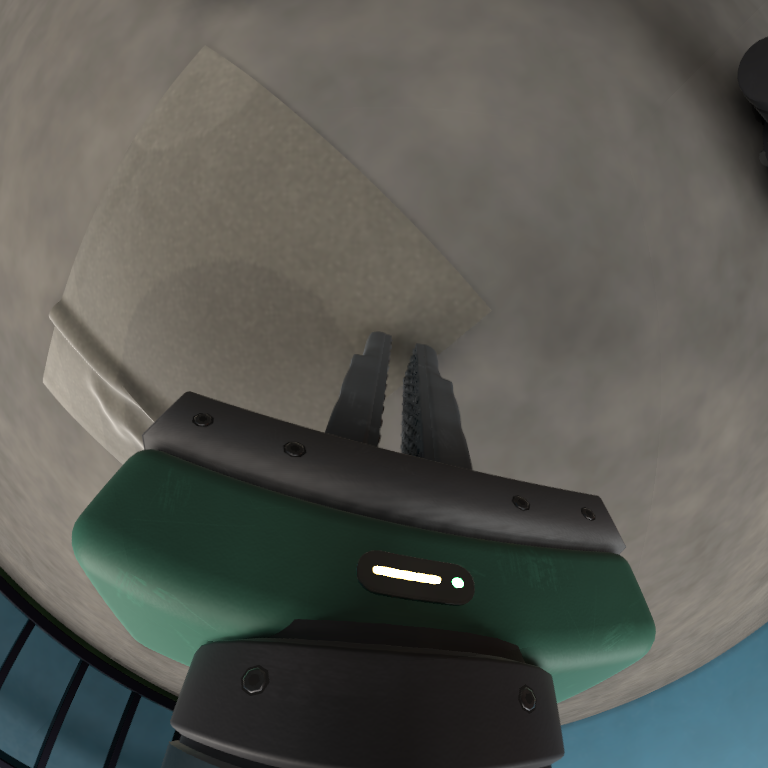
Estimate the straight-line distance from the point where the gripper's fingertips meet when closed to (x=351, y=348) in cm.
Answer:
3.3

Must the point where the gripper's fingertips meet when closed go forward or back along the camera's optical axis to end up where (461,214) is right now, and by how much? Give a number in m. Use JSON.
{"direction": "back", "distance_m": 0.019}

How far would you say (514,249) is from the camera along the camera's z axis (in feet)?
0.565

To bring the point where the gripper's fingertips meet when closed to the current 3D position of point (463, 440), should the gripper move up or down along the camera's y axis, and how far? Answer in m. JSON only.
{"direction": "down", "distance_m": 0.031}

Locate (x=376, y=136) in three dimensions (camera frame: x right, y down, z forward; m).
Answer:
(-0.004, -0.127, 0.150)

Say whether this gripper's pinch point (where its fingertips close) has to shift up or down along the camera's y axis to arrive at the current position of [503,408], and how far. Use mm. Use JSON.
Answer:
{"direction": "down", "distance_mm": 29}

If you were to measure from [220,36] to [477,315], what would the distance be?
0.233 meters

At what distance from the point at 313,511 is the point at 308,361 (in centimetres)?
16.1

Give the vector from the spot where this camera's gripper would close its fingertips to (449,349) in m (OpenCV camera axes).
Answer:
(0.031, -0.007, 0.016)

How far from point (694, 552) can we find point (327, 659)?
52.9 centimetres

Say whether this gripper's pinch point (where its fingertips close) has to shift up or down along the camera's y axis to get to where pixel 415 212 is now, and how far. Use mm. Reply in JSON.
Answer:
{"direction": "up", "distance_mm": 76}

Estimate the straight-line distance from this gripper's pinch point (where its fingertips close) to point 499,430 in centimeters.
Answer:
9.0

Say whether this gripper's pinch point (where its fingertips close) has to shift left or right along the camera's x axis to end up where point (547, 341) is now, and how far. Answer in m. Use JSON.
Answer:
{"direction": "right", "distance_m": 0.090}

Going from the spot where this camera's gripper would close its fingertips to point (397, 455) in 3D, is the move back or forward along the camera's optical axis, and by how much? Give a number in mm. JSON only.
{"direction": "back", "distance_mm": 109}

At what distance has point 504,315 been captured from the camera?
18.9 cm

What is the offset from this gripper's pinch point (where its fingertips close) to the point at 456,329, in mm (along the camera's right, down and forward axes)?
(33, -17, 8)

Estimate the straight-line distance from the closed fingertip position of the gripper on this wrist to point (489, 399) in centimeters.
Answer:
6.9

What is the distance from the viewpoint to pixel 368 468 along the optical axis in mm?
70

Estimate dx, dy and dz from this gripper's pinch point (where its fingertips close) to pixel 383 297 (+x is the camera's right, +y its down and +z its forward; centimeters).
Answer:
(-0.8, -3.4, 0.3)

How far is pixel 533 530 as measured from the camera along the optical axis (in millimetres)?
65
